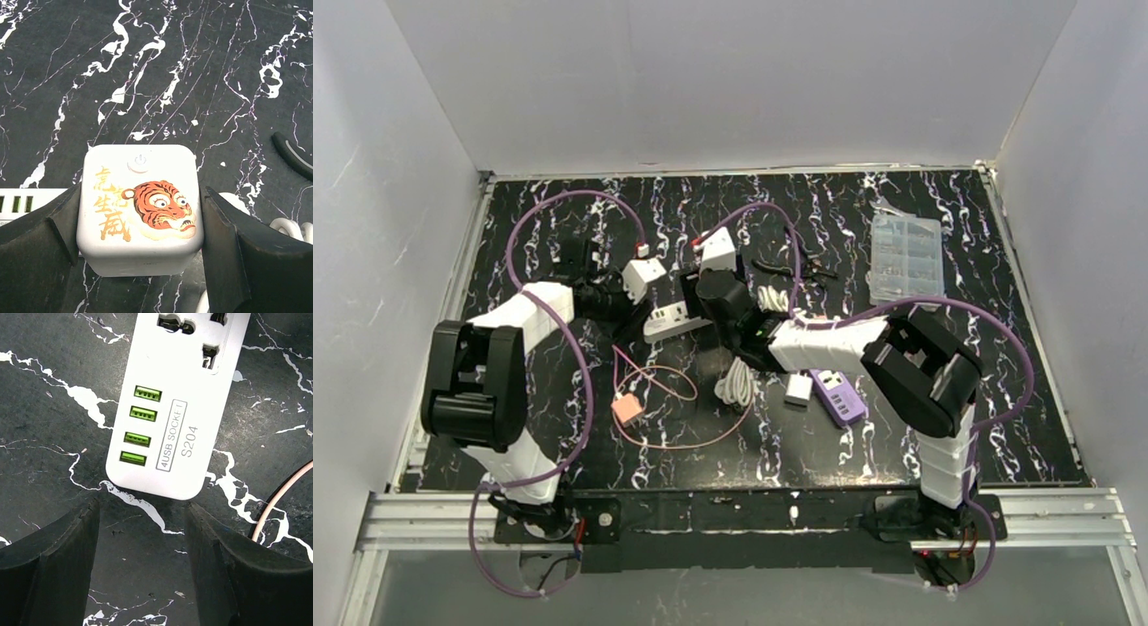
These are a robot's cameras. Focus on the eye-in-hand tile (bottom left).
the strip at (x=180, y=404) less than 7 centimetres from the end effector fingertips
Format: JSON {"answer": true}
